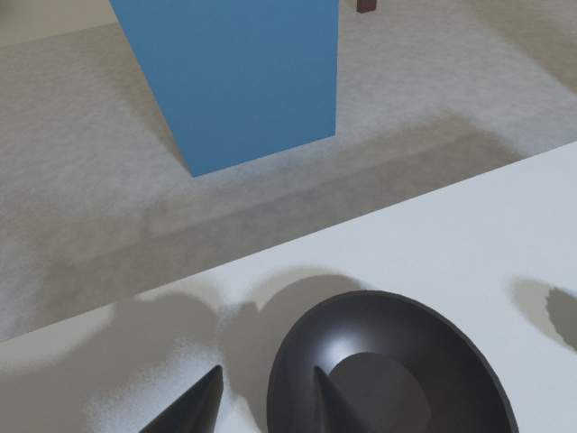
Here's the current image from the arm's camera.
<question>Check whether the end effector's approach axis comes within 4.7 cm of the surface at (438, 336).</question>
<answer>No.</answer>
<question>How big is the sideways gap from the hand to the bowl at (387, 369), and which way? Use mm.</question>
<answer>66 mm right, approximately.</answer>
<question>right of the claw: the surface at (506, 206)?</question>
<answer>Yes.</answer>
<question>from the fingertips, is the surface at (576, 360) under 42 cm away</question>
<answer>Yes.</answer>
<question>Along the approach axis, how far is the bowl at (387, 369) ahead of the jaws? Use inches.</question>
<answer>Still 2 in.</answer>
